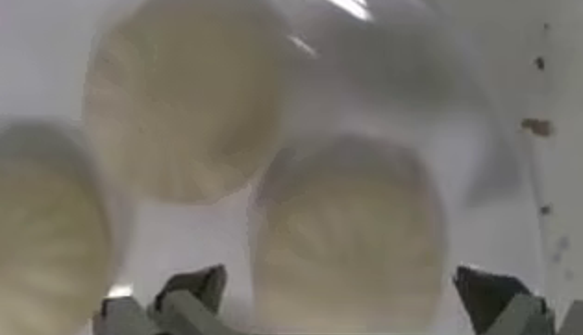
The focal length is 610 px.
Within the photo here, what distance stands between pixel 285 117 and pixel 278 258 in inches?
2.43

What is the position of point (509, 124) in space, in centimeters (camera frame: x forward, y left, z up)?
(26.4, -9.7, 1.9)

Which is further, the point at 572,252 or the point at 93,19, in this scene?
the point at 572,252

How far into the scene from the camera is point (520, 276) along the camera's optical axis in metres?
0.26

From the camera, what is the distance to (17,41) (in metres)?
0.24

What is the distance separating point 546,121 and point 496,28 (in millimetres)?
47

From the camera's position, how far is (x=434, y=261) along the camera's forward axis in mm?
266

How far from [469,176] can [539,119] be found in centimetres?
4.4

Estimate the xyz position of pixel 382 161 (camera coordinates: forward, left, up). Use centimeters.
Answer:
(25.6, -3.8, 0.3)

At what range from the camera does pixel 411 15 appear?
0.24 metres

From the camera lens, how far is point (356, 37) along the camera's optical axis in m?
0.24

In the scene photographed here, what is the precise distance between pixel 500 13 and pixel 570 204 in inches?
3.59

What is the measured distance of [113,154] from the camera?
25.3cm

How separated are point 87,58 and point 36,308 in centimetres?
10.1

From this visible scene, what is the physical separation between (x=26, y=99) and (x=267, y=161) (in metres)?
0.10

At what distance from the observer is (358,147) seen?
10.10 inches

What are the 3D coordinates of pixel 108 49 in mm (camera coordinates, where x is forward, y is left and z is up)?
(247, 74, 48)

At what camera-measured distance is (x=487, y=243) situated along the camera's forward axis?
0.26 meters

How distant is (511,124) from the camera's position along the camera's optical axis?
26.4 cm
